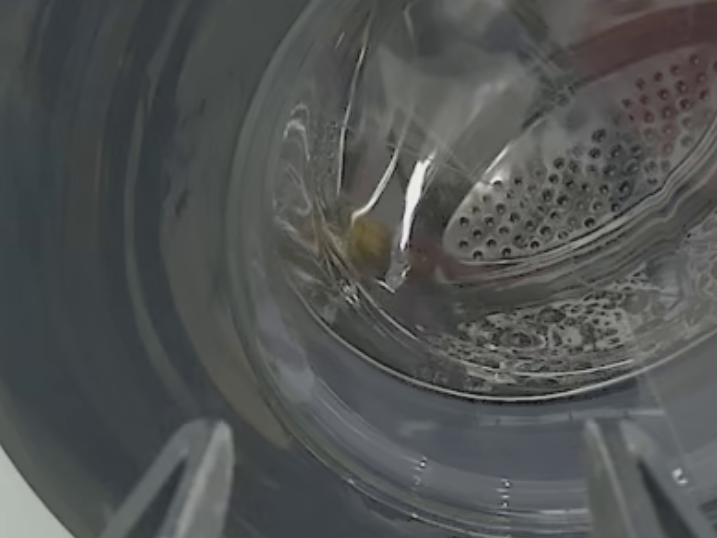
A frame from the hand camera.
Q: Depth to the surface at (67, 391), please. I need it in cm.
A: 36.7
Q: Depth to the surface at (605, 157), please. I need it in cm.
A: 39.2
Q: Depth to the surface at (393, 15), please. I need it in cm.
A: 34.7
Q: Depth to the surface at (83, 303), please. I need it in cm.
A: 35.6
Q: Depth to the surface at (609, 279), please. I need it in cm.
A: 42.1
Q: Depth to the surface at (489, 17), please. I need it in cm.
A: 35.2
